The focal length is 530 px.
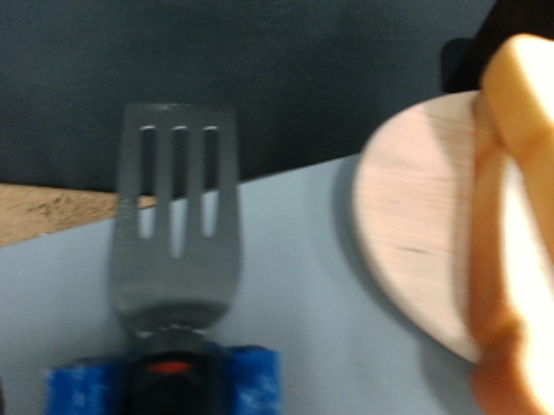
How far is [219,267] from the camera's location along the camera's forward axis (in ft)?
0.570

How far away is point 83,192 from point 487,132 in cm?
34.9

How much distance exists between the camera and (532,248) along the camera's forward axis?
6.16 inches

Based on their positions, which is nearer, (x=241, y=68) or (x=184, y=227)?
(x=184, y=227)

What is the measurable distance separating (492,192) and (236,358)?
0.333 ft

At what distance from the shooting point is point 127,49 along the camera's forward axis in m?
0.327

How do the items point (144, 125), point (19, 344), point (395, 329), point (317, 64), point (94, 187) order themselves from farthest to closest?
1. point (94, 187)
2. point (317, 64)
3. point (144, 125)
4. point (395, 329)
5. point (19, 344)

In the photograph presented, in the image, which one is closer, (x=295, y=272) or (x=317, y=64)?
(x=295, y=272)

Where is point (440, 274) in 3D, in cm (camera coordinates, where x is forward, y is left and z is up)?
(17.0, -4.9, -2.2)

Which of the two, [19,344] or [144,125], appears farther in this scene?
[144,125]

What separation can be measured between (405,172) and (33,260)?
12.6 cm

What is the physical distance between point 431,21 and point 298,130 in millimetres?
123

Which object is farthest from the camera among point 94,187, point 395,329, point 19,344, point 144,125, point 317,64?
point 94,187

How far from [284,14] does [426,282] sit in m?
0.196

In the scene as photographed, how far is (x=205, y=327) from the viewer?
0.162m

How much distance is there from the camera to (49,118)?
0.380 meters

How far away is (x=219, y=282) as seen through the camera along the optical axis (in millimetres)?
171

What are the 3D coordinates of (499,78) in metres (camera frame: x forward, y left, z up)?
(0.173, -0.069, 0.042)

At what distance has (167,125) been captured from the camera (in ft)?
0.659

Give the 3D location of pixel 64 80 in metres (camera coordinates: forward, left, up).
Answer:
(0.348, 0.144, 0.083)

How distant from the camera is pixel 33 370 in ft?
0.499

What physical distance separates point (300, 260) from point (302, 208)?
2.0cm

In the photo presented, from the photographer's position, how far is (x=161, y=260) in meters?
0.171
